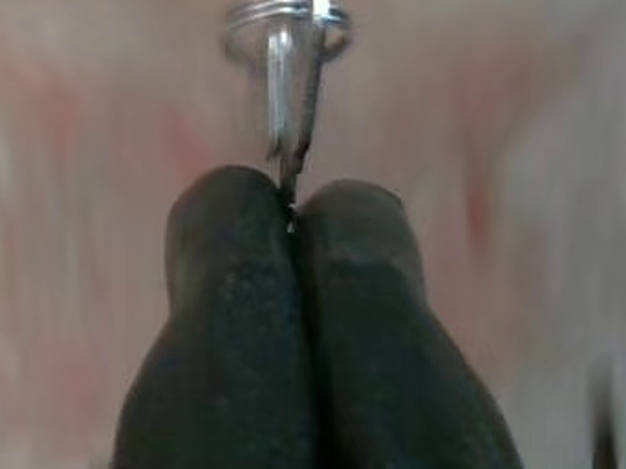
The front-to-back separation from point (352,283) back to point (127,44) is 6.4 inches.
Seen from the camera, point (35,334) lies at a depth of 14.0 inches.
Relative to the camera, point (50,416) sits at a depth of 16.9 inches.
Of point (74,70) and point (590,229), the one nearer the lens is point (74,70).
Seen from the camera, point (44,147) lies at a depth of 10.2 inches.
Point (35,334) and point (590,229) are 10.7 inches apart.
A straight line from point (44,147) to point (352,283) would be 8.6 inches long.
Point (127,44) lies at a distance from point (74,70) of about 0.8 inches.
